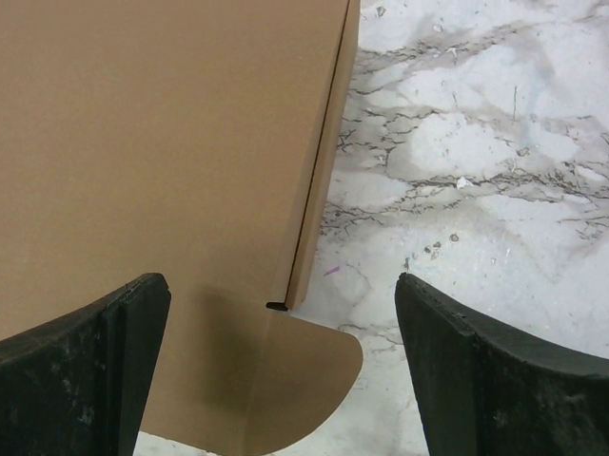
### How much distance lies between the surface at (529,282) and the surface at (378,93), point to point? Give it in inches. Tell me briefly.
distance from the surface at (529,282) to the surface at (378,93) is roughly 6.3 inches

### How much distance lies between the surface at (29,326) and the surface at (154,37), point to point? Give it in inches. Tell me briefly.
distance from the surface at (29,326) to the surface at (154,37) is roughly 6.0 inches

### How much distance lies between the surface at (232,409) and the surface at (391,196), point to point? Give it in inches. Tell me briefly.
distance from the surface at (232,409) to the surface at (391,196) is roughly 6.9 inches

